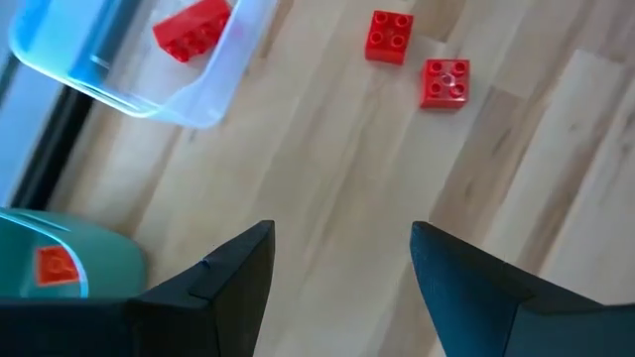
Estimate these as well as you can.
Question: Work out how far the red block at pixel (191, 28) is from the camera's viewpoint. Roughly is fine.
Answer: Somewhere near 26 cm.

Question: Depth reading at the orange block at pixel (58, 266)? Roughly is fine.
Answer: Maybe 26 cm.

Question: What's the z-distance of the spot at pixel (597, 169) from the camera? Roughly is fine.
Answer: Maybe 24 cm.

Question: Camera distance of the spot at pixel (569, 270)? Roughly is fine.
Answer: The spot at pixel (569, 270) sits about 24 cm away.

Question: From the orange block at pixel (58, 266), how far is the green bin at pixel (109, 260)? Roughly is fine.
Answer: Looks like 7 cm.

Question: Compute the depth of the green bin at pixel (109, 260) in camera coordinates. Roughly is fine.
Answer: Roughly 23 cm from the viewpoint.

